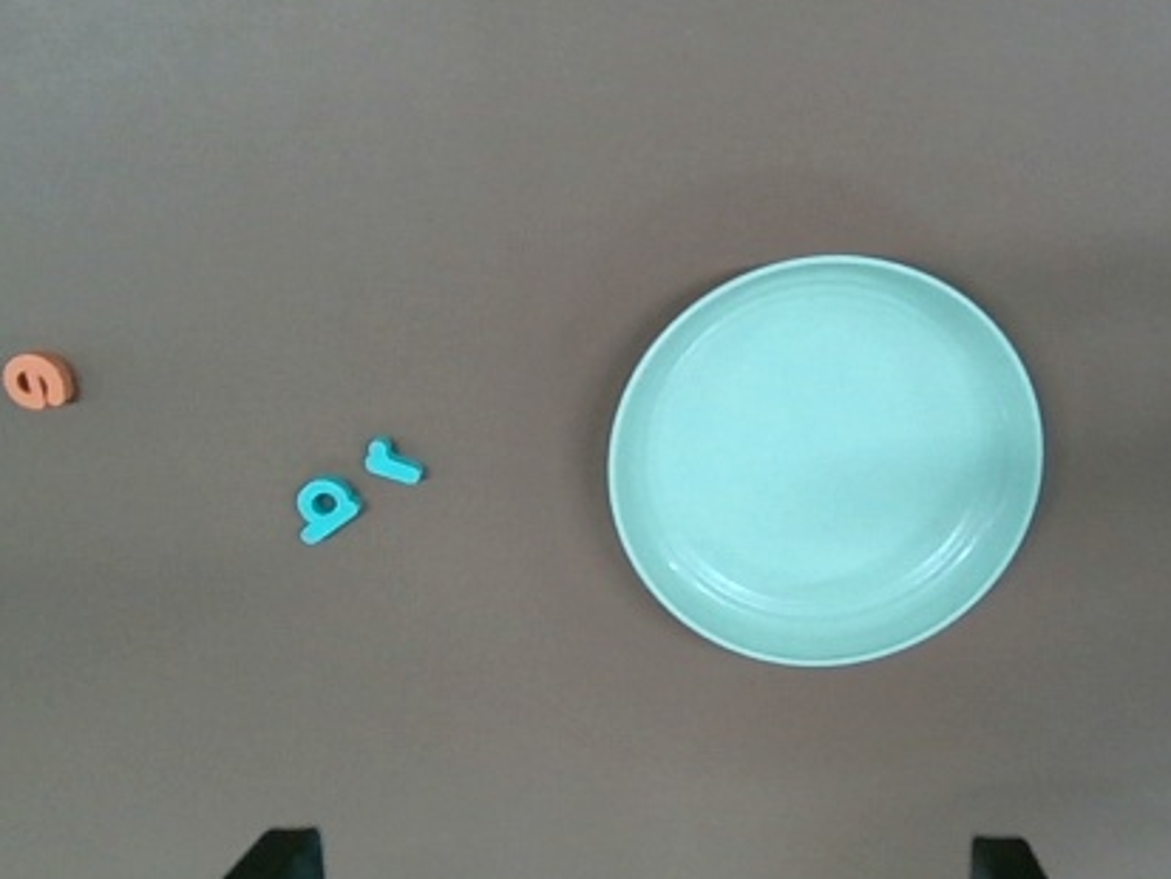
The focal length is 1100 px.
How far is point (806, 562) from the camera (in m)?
0.54
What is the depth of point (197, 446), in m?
0.51
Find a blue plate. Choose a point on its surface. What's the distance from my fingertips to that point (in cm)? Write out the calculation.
Where the fingertips would meet: at (657, 860), depth ≈ 16.4 cm
Blue plate: at (826, 443), depth ≈ 51.8 cm
Ahead = object depth − fingertip depth = 51.8 − 16.4 = 35.4 cm
Right of the fingertips ≈ 5.6 cm
Down from the fingertips ≈ -6.8 cm
Distance = √(ahead² + right² + down²) = √(35.4² + 5.6² + (-6.8)²) = 36.5 cm
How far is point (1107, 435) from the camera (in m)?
0.53
